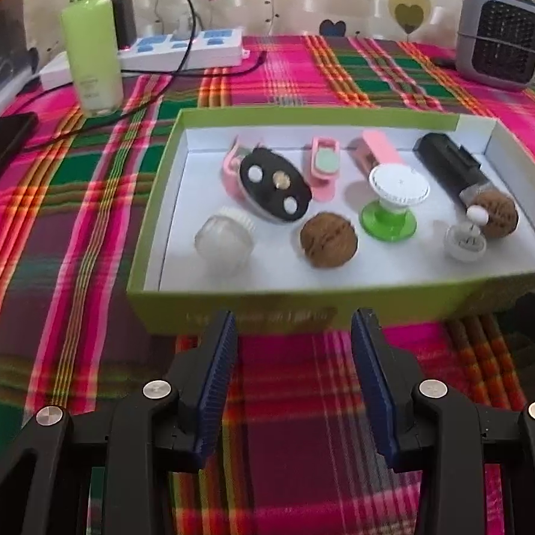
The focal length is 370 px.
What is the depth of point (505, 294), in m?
0.156
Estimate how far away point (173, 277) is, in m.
0.178
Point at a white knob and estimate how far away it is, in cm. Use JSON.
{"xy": [465, 242], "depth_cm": 18.6}
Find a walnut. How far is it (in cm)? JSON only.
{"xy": [328, 239], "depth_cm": 17.4}
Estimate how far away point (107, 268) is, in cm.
18.3
